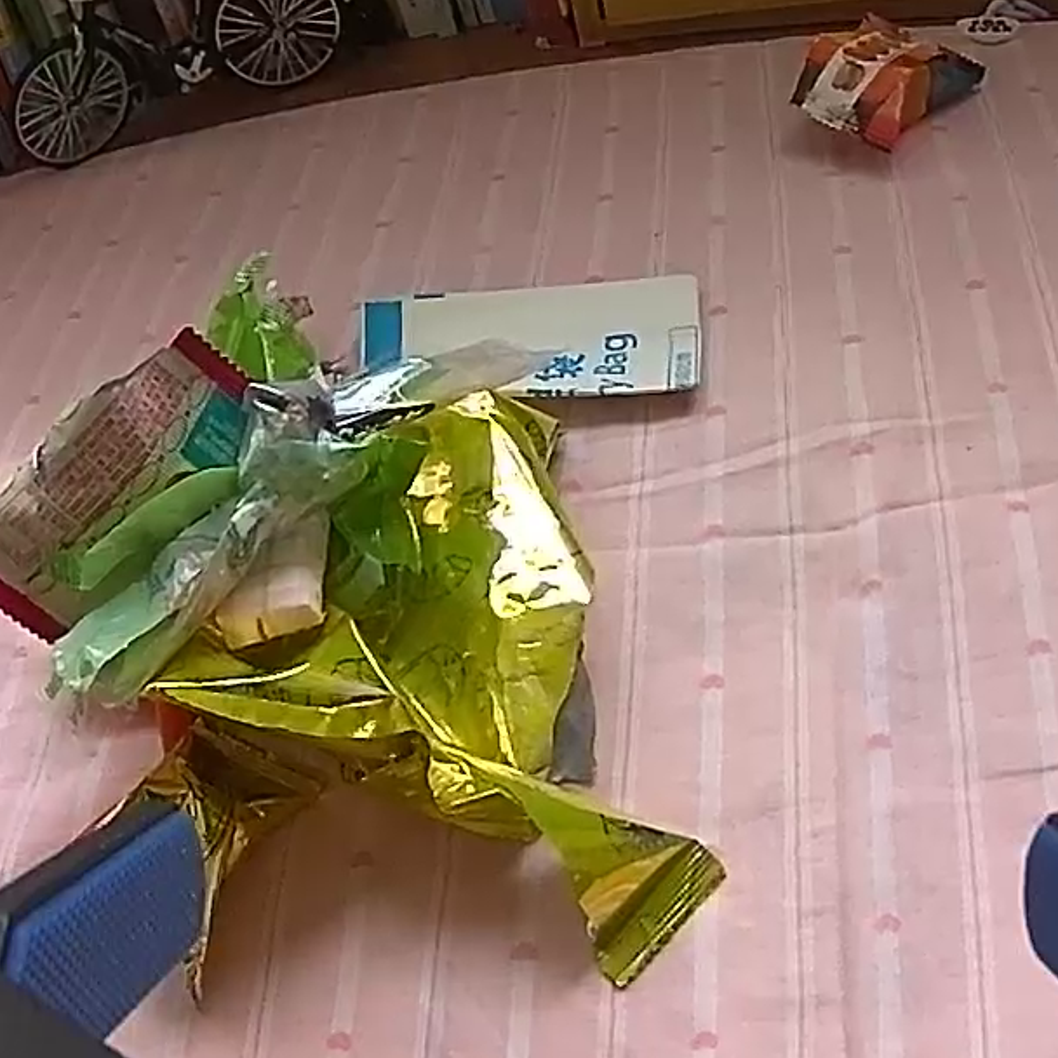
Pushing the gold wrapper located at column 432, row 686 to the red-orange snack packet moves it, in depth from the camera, farther
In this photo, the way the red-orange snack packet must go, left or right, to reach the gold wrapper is left.
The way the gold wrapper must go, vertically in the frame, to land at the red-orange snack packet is up.
